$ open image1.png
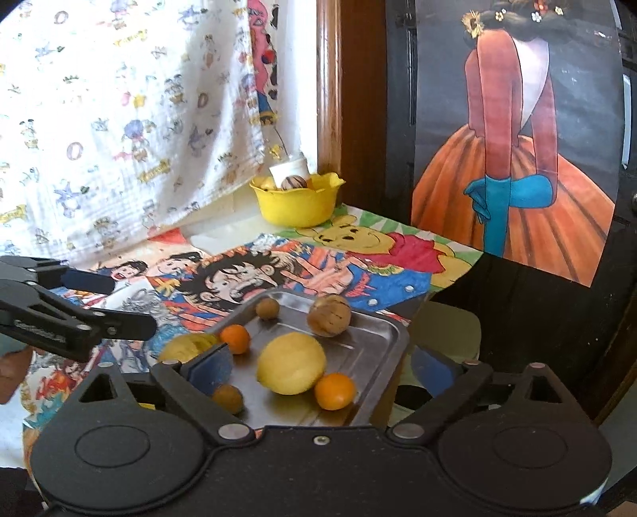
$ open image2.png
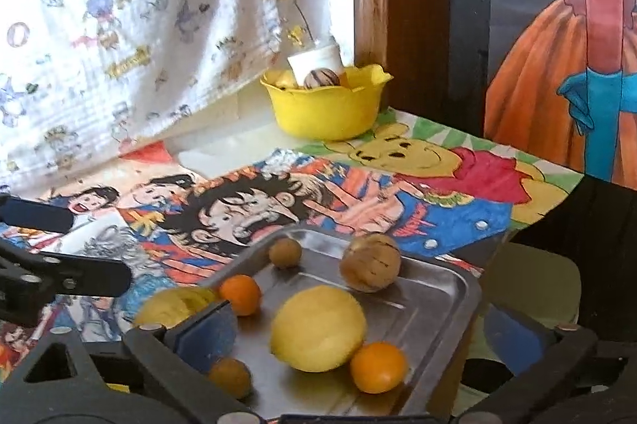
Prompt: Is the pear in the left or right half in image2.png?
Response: left

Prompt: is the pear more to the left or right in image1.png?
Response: left

